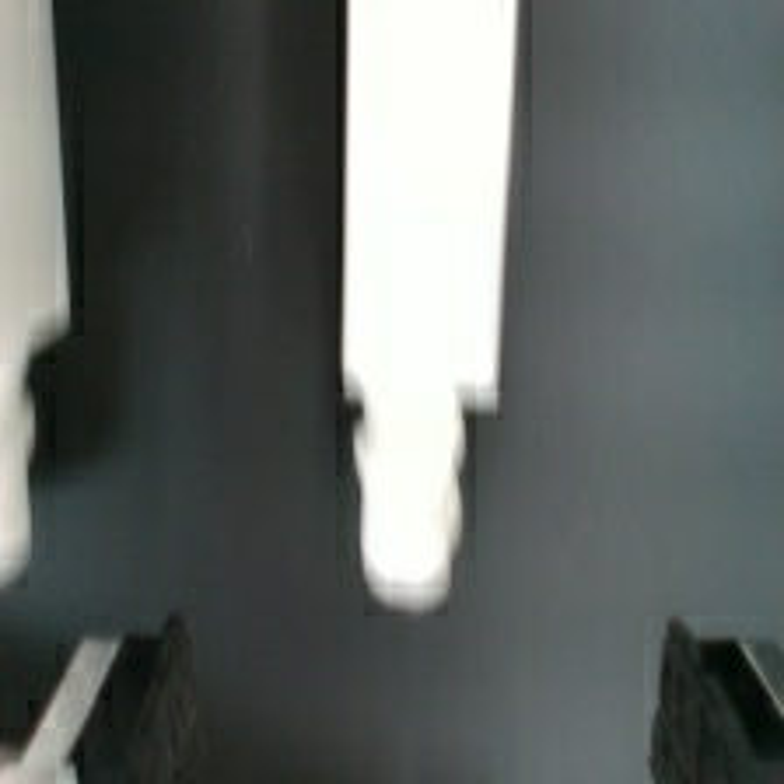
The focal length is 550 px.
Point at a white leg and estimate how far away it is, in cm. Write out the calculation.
Position in the image: (428, 246)
Endpoints: (345, 303), (499, 307)
Size in pixels = √((499 - 345)² + (307 - 303)²) = 154 px
Physical size ≈ 3.0 cm
Depth = focal length × physical size / size in pixels = 550 × 3.0 / 154 = 10.7 cm
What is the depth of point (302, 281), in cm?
13.4
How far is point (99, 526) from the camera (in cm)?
13.7
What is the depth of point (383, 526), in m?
0.110
